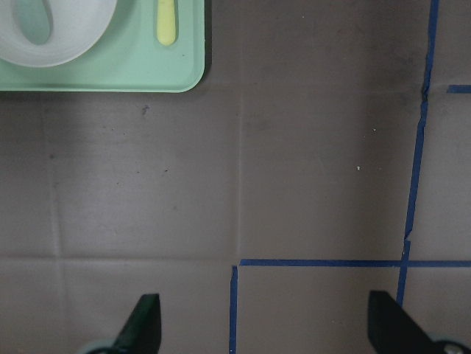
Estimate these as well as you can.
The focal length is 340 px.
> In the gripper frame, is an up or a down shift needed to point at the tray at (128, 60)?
up
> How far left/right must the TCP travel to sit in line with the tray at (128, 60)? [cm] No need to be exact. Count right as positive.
-15
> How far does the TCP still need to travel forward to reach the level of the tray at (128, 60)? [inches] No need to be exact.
11
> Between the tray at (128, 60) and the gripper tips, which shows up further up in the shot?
the tray at (128, 60)
